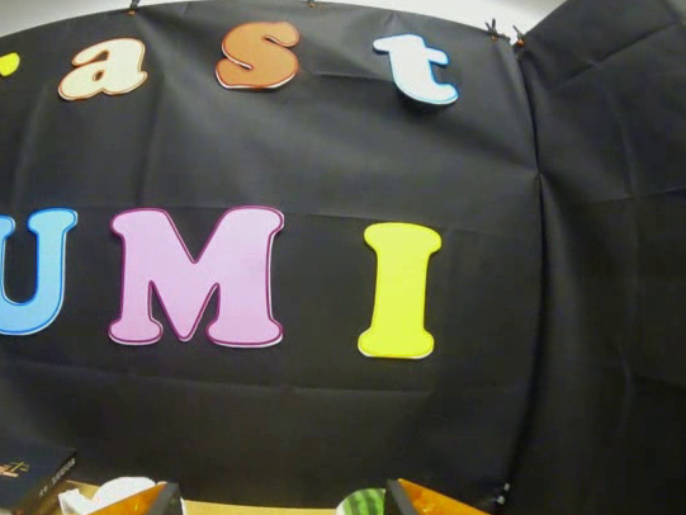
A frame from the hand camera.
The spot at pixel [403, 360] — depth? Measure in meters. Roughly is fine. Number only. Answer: 0.83
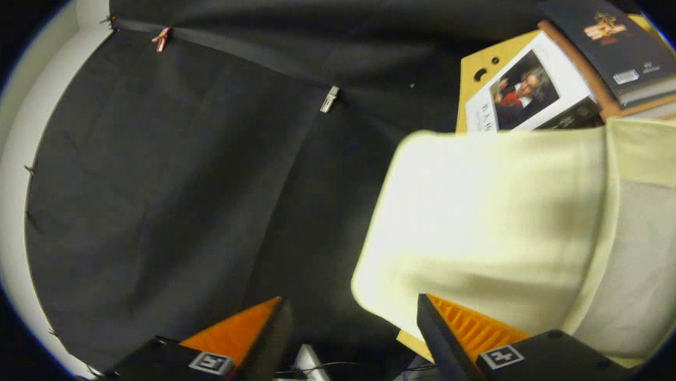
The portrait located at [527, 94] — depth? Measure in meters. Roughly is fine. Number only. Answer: 0.28
